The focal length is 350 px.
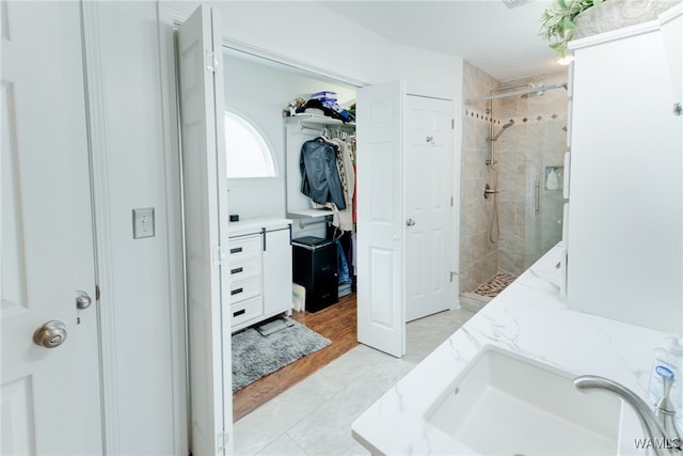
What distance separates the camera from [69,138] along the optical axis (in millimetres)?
1209

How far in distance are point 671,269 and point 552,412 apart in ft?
2.01

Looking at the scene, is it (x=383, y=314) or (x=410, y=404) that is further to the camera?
(x=383, y=314)

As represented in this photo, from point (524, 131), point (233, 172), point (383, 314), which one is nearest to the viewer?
point (383, 314)

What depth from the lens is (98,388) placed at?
1320mm

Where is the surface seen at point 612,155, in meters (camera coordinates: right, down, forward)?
(0.91, -0.25, 1.17)

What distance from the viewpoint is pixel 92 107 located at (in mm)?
1246

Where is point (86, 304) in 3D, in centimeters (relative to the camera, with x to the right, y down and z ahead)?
(-92, 28, 125)

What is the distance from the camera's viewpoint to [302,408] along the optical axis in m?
1.97

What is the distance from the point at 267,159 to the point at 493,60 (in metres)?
2.38

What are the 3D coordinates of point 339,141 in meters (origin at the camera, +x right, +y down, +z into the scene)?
(-0.02, -0.93, 3.72)

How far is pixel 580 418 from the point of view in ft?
2.89

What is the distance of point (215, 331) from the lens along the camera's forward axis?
1.37 metres

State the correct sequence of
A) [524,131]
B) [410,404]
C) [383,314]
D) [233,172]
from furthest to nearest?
[524,131], [233,172], [383,314], [410,404]

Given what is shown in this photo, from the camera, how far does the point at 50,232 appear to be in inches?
35.9

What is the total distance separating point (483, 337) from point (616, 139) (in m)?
0.80

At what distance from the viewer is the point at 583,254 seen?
126 centimetres

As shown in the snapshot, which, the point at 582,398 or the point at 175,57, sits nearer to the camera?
the point at 582,398

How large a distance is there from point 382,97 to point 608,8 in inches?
55.7

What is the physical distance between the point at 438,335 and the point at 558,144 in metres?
2.41

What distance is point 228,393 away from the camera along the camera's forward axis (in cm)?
145

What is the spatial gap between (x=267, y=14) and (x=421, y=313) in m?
2.63
